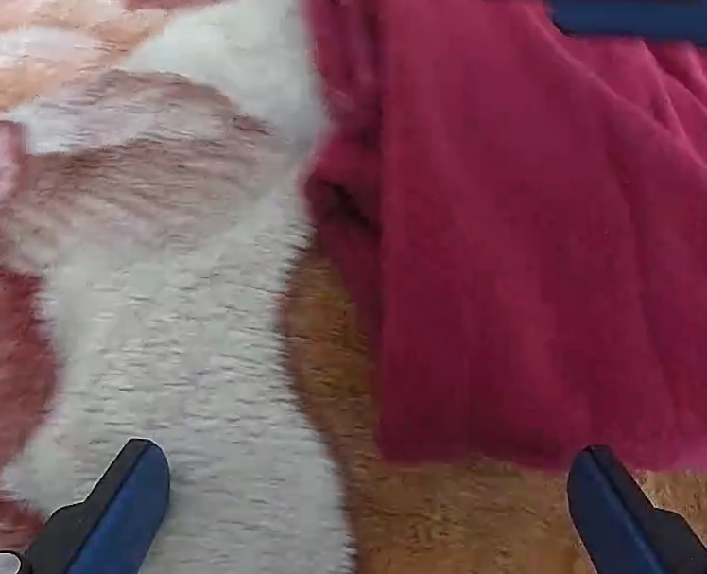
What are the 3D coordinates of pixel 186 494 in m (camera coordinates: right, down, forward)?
(-0.035, 0.043, 0.112)

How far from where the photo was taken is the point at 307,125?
0.565 feet

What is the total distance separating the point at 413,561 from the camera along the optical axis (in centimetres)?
12.1

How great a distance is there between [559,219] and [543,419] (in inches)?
2.12

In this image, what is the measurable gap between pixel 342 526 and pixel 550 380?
2.28 inches

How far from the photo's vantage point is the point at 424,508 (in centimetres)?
12.8

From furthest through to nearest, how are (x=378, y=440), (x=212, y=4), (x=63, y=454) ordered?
(x=212, y=4) > (x=378, y=440) > (x=63, y=454)

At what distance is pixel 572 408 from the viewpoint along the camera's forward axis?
0.424ft

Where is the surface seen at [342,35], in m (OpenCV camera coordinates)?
(-0.003, -0.072, 0.157)

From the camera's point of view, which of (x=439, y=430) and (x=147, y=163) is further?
(x=147, y=163)

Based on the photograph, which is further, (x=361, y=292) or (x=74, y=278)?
(x=361, y=292)

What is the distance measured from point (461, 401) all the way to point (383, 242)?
40 mm

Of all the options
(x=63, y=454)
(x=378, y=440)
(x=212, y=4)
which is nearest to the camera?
(x=63, y=454)

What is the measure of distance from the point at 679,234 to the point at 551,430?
81 millimetres

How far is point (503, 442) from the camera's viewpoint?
0.124 m

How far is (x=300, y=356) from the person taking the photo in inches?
5.37

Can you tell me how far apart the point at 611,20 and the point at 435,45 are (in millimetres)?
51

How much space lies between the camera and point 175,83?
0.163 meters

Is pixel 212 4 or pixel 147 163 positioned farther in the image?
pixel 212 4

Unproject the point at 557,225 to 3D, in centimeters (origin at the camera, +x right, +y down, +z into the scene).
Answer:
(5.3, -1.6, 14.6)

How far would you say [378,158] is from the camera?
0.473 feet

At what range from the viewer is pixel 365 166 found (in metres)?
0.145

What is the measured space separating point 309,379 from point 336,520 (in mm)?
33
